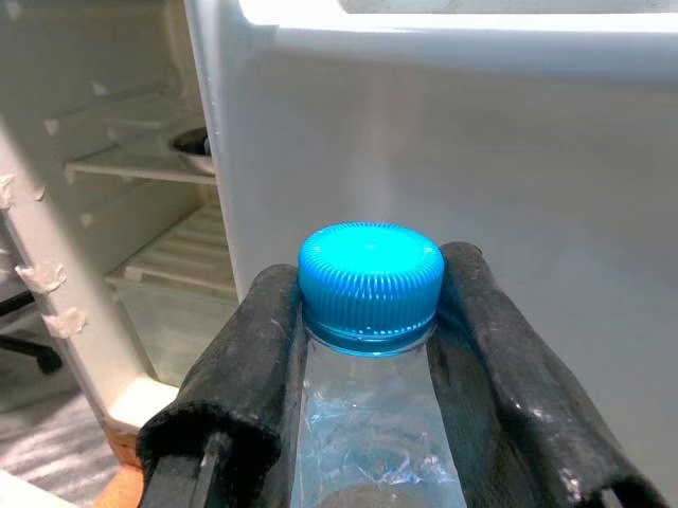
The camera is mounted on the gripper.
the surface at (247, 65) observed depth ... 0.165 m
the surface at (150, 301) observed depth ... 0.631 m
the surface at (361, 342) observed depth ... 0.078 m
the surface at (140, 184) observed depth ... 0.677 m
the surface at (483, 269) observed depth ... 0.081 m
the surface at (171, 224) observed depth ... 0.754 m
